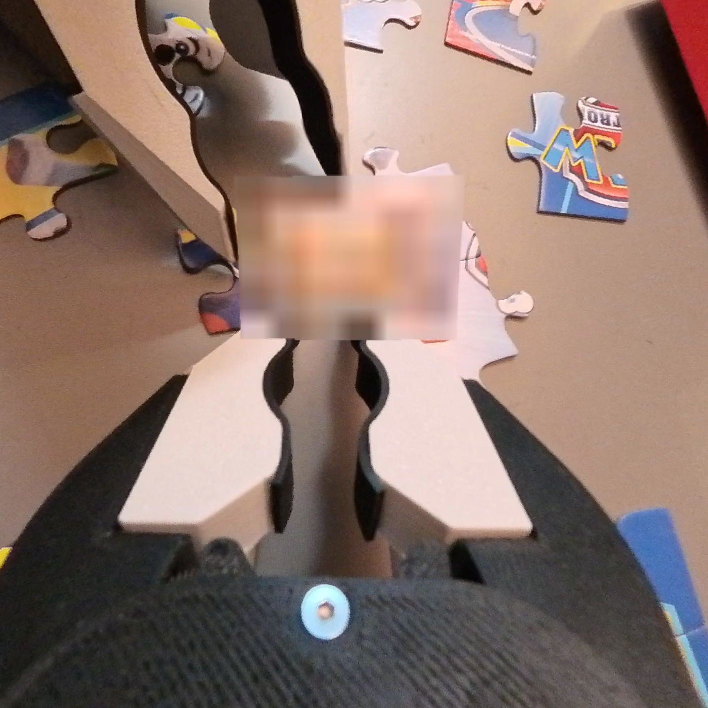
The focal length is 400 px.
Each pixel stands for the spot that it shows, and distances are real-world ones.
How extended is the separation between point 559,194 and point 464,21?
0.303ft

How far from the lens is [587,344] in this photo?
17.9 centimetres

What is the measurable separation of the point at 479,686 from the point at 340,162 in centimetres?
14.5

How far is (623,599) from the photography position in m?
0.059

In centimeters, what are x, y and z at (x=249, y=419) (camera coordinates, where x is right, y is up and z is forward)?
(-2.2, -1.3, 8.2)

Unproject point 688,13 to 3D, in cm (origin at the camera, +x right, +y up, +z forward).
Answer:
(15.0, 15.4, 18.4)

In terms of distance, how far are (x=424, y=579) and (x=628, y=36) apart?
0.269m

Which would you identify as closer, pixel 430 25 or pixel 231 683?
pixel 231 683

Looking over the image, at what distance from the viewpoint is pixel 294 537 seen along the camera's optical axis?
14.6cm

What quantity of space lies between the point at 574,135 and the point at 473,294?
0.094 m

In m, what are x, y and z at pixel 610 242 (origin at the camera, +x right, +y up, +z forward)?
(0.115, 0.051, 0.187)

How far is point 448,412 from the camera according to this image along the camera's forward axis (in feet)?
0.284

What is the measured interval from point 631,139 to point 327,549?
227 millimetres

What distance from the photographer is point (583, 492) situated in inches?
2.87

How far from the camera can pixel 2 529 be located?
0.127 meters

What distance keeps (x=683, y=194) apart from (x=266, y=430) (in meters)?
0.228

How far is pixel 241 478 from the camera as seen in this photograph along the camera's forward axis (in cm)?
7.1

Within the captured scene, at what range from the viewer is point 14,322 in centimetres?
13.3

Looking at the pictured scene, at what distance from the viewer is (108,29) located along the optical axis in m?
0.086
